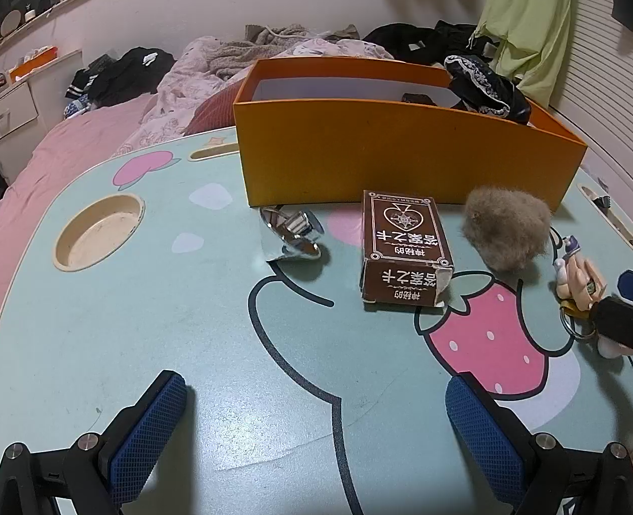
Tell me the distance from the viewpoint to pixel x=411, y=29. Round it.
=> 1.00 m.
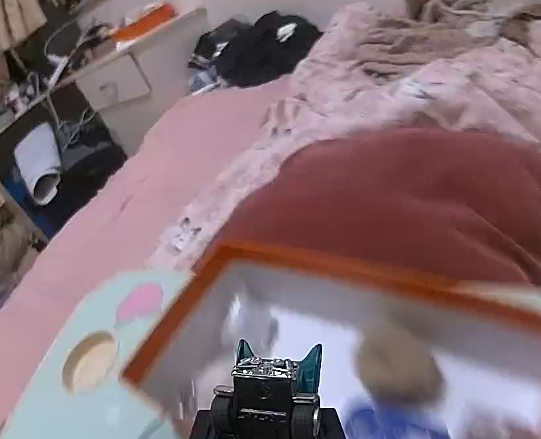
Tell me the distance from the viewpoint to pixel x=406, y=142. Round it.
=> 0.38 m.
